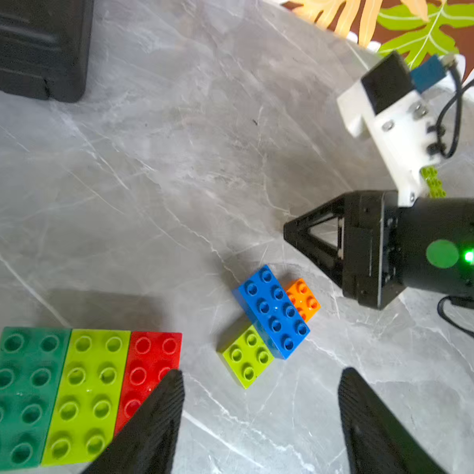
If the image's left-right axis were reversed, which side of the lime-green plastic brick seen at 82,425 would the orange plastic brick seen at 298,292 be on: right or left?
Left
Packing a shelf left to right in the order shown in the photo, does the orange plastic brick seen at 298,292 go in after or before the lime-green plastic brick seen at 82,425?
After
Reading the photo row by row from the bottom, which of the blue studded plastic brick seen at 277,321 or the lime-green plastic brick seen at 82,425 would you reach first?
The lime-green plastic brick
